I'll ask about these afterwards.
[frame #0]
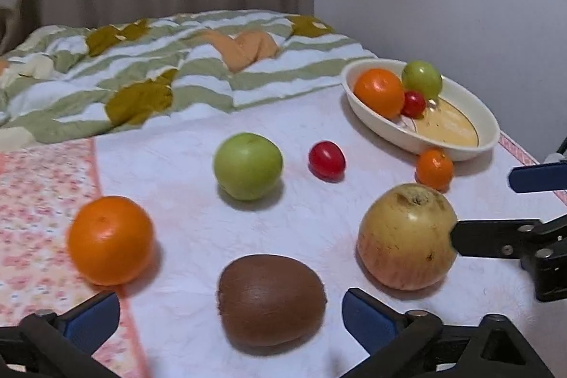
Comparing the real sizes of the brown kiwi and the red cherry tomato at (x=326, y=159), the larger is the brown kiwi.
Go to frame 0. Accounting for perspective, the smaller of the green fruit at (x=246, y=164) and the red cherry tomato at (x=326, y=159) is the red cherry tomato.
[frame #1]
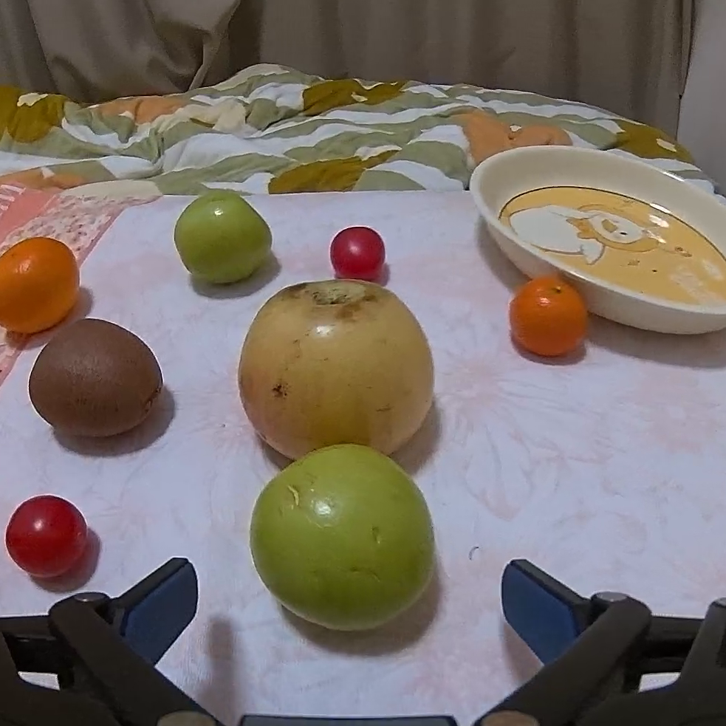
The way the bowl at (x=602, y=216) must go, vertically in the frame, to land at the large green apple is down.
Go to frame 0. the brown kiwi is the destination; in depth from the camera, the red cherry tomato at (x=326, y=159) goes closer
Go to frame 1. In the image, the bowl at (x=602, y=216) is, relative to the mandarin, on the right.
